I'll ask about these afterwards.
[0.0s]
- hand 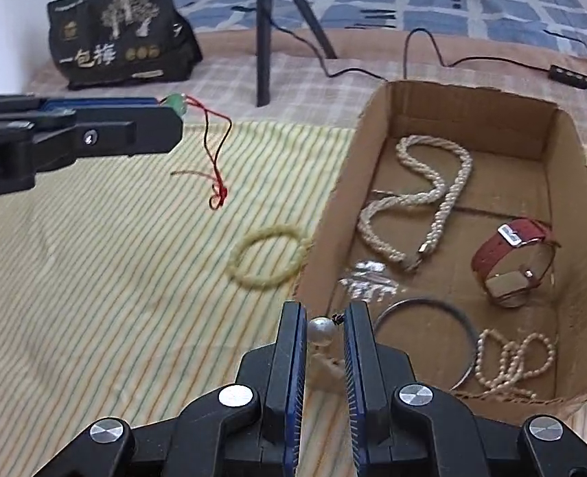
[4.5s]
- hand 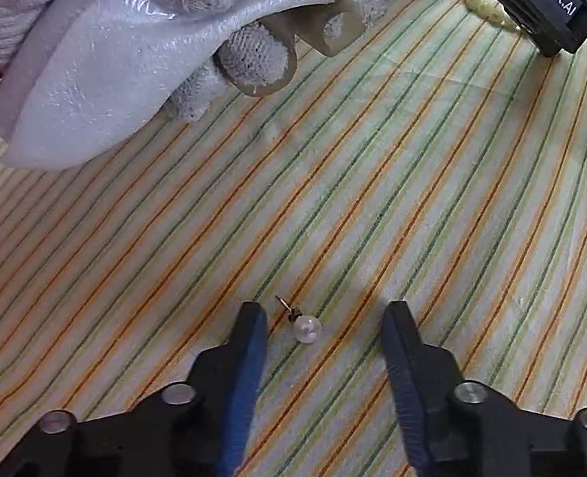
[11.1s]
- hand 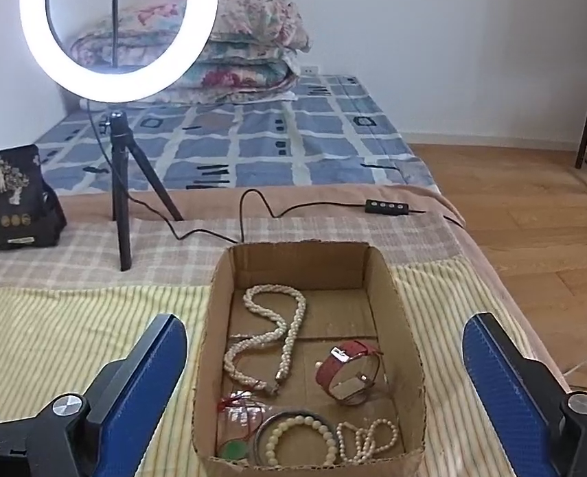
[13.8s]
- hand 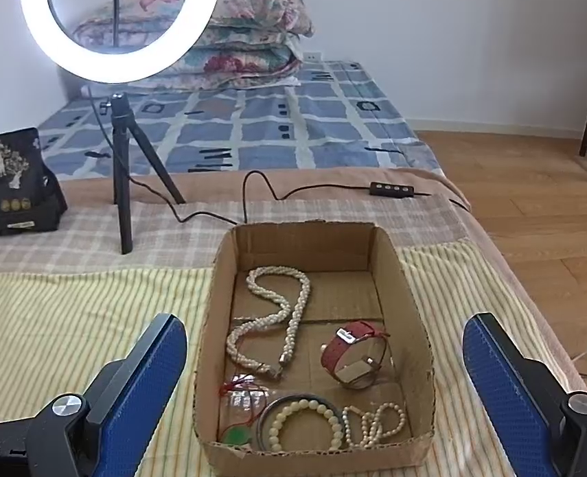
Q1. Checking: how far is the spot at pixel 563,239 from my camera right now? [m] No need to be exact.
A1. 1.09

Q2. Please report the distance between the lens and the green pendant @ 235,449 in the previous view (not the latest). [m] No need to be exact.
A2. 0.31

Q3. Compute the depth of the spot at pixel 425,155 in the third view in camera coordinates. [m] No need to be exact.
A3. 1.71

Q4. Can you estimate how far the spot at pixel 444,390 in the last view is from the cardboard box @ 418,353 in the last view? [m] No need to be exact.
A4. 0.05

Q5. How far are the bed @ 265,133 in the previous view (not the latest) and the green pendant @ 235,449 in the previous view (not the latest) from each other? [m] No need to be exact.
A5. 0.81

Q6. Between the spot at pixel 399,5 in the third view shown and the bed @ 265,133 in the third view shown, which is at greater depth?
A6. spot at pixel 399,5 in the third view shown

